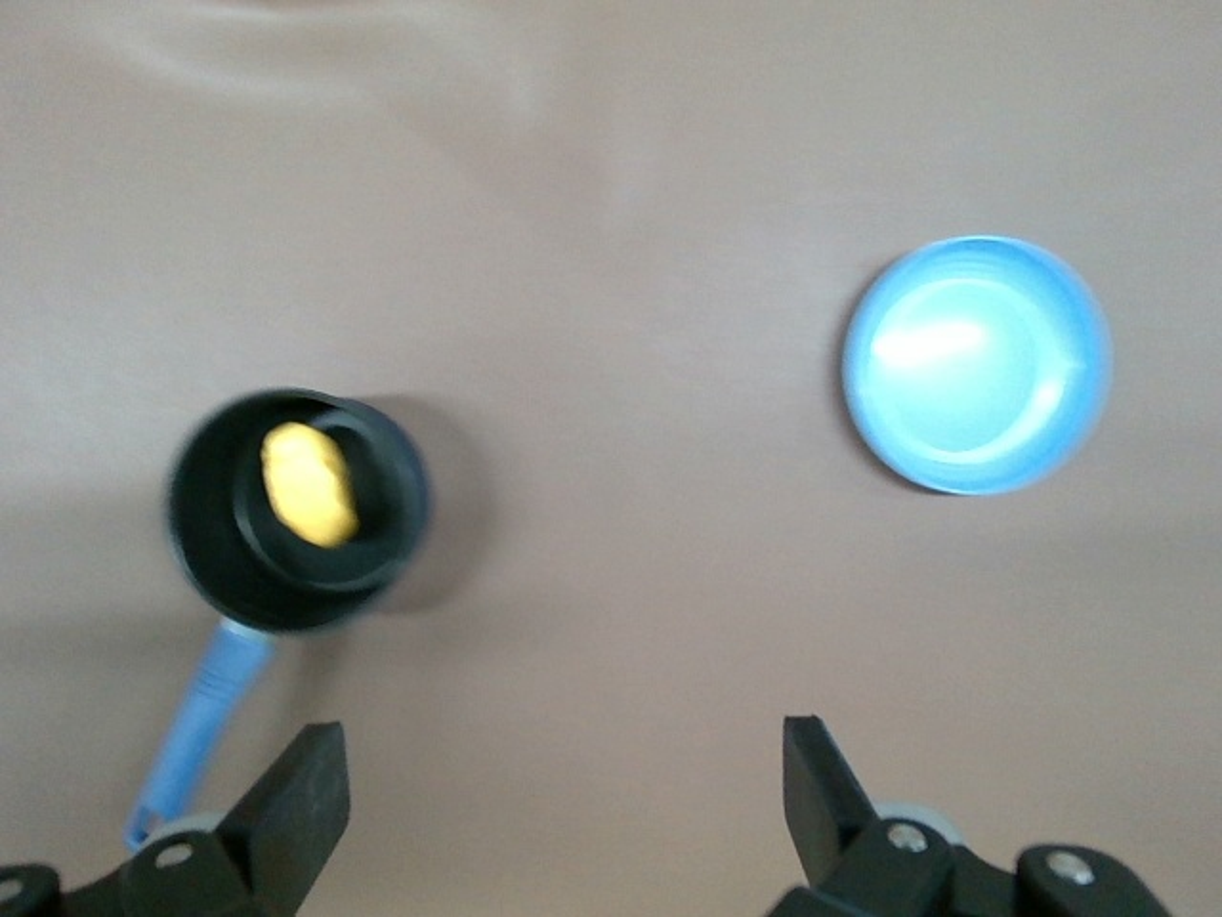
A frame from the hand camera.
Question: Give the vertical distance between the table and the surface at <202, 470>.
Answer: It's 6.0 cm up.

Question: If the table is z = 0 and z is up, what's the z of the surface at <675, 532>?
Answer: Its height is 0.0 cm.

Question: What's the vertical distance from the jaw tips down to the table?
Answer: The drop is 42.9 cm.

